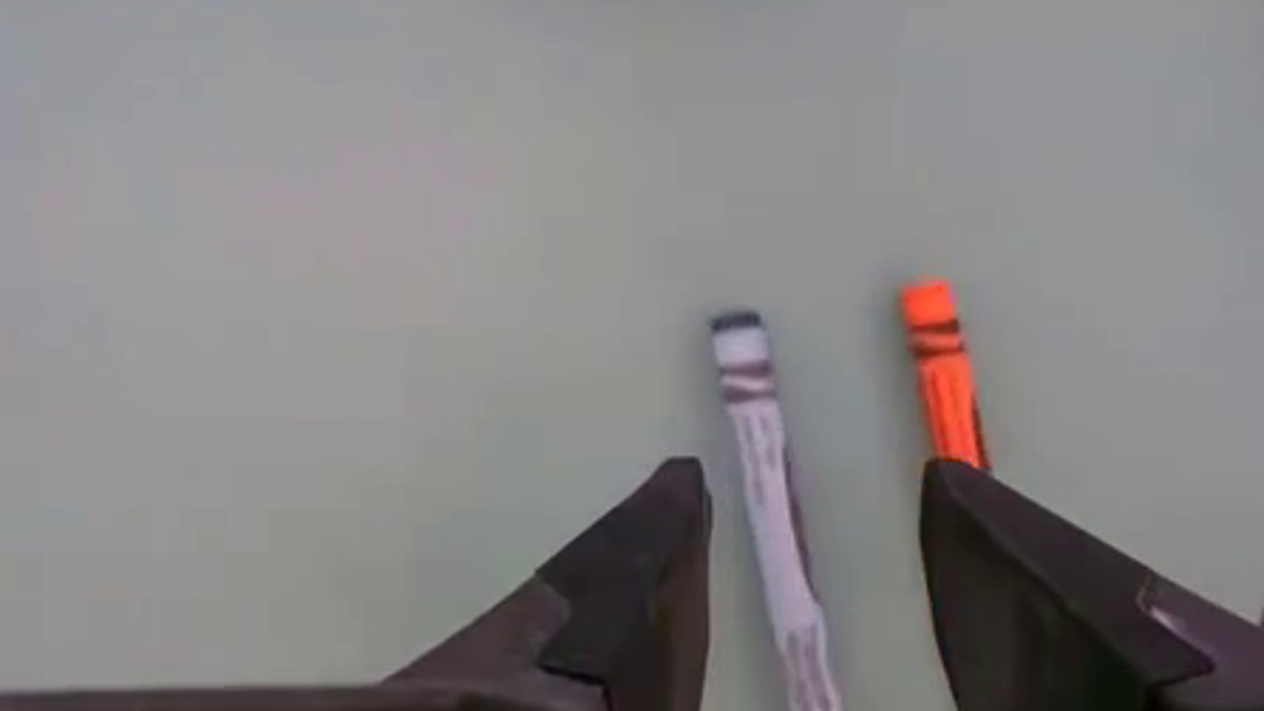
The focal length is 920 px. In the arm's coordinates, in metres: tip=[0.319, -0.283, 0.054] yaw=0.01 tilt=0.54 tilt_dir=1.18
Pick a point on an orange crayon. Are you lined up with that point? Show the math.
Orange crayon: at (945, 375)
Going straight down, the gripper lands at: (721, 498)
Error right in the picture: about 0.036 m
Error up in the picture: about 0.021 m
Picture right, in the arm's axes = (cos(yaw), sin(yaw)) = (cos(0.01), sin(0.01)) = (1.000, 0.010)
Picture up, in the arm's axes = (-sin(yaw), cos(yaw)) = (-0.010, 1.000)
Move = error right * picture right + error up * picture up = 0.036 * (1.000, 0.010) + 0.021 * (-0.010, 1.000) = (0.036, 0.021) m
New position = tip + move = (0.319, -0.283) + (0.036, 0.021) = (0.355, -0.262) m
Length of the move = sqrt(0.036^2 + 0.021^2) = 0.042 m
Lined up (within 0.02 m)? 0.042 >= 0.02, so no
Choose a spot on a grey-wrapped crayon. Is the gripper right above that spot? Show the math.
Grey-wrapped crayon: at (777, 582)
Going straight down, the gripper lands at: (721, 498)
Error right in the picture: about 0.010 m
Error up in the picture: about -0.014 m
Picture right, in the arm's axes = (cos(yaw), sin(yaw)) = (cos(0.01), sin(0.01)) = (1.000, 0.010)
Picture up, in the arm's axes = (-sin(yaw), cos(yaw)) = (-0.010, 1.000)
Move = error right * picture right + error up * picture up = 0.010 * (1.000, 0.010) + (-0.014) * (-0.010, 1.000) = (0.010, -0.014) m
New position = tip + move = (0.319, -0.283) + (0.010, -0.014) = (0.329, -0.297) m
Length of the move = sqrt(0.010^2 + (-0.014)^2) = 0.017 m
Lined up (within 0.02 m)? 0.017 < 0.02, so yes
